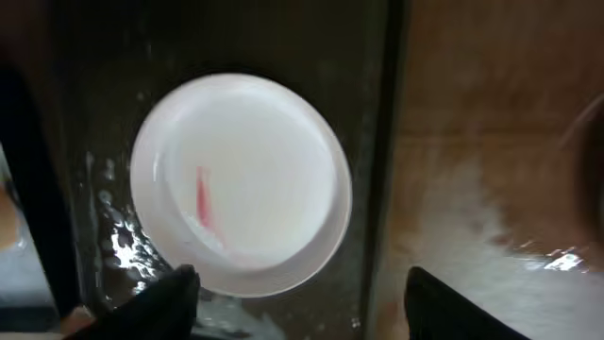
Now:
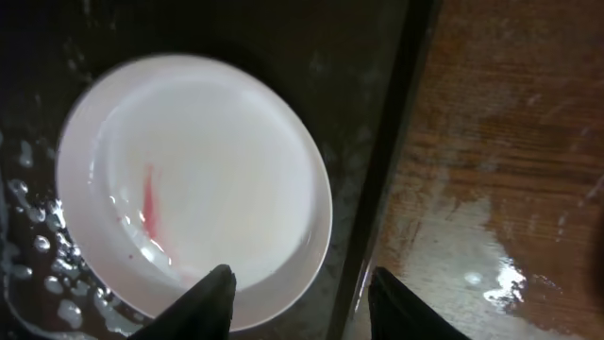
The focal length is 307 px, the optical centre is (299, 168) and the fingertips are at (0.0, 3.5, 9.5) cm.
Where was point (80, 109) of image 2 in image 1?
[147, 129]
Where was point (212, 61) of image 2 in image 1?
[244, 77]
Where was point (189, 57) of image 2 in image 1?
[226, 76]
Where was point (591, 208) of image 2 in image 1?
[564, 153]
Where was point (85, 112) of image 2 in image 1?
[150, 131]
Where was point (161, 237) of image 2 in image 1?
[213, 225]
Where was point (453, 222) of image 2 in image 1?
[452, 180]
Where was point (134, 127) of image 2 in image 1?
[187, 138]
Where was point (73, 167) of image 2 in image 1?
[144, 175]
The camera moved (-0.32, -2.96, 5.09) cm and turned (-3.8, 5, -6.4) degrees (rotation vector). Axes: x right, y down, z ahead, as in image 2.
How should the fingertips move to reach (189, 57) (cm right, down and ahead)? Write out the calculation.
In image 1: (226, 76)
Lens distortion: small, but the parallax is too slight for a reliable depth
Depth ≈ 18.9 cm
Right of the camera = (x − centre x) × depth ÷ focal length = (189 − 299) × 18.9 ÷ 307 = -6.8 cm
Down from the camera = (y − centre y) × depth ÷ focal length = (57 − 168) × 18.9 ÷ 307 = -6.8 cm
Offset = (right, down, depth) − fingertips = (-6.8, -6.8, 18.9) − (0.0, 3.5, 9.5) = (-6.8, -10.3, 9.4) cm
Would closing now pinch that exact spot? no
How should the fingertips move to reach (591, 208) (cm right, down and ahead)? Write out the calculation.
In image 1: (564, 153)
Lens distortion: small
With the camera's turn undone = (564, 153) rotated by (3.8, -5, 6.4) degrees = (522, 161)
Shift in x = 522 − 591 = -69 px
Pixels from centre = 522 − 299 = 223 px
Depth = (focal length × move right − pixels from centre × move ahead) ÷ shift = (307 × (-0.32) − 223 × 5.09) ÷ (-69) = (-98.24 − 1135.07) ÷ (-69) = -1233.31 ÷ (-69) = 17.9 cm
Right of the camera ≈ 17.2 cm
Down from the camera ≈ 2.3 cm
Offset = (right, down, depth) − fingertips = (17.2, 2.3, 17.9) − (0.0, 3.5, 9.5) = (17.2, -1.2, 8.4) cm
Would closing now pinch that exact spot? no
